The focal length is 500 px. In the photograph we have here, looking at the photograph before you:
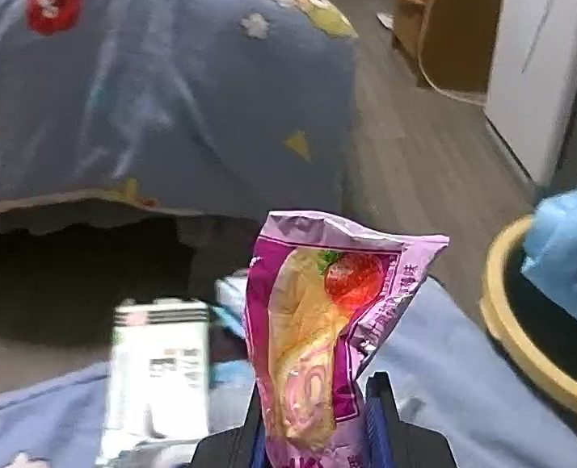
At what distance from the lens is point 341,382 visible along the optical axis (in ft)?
0.321

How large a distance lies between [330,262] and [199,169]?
1.528ft

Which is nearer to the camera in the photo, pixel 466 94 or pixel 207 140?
pixel 207 140

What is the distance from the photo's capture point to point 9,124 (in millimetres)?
546

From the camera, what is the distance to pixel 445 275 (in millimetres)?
787

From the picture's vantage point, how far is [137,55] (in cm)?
51.7

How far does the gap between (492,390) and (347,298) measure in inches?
10.85

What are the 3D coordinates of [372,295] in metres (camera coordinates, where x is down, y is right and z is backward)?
(0.014, 0.019, -0.109)

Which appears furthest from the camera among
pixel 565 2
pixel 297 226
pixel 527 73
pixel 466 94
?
pixel 466 94

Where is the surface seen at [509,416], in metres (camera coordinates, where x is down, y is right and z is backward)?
(0.127, 0.155, -0.308)

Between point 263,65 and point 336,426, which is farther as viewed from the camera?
point 263,65

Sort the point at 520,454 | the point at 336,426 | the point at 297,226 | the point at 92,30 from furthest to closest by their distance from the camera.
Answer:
the point at 92,30, the point at 520,454, the point at 297,226, the point at 336,426

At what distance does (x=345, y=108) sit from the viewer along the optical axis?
540mm

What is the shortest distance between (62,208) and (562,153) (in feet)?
2.905

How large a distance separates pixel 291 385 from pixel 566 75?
3.000ft

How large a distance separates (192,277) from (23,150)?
304 millimetres

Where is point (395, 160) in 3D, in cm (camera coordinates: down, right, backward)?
(-16.7, 23.7, -108.6)

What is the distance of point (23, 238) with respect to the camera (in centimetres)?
86.7

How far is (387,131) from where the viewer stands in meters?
1.207

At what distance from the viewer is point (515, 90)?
3.289ft

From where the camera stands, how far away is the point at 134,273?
78.8 centimetres

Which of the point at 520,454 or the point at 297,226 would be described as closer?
the point at 297,226

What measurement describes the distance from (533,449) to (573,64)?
0.750 meters
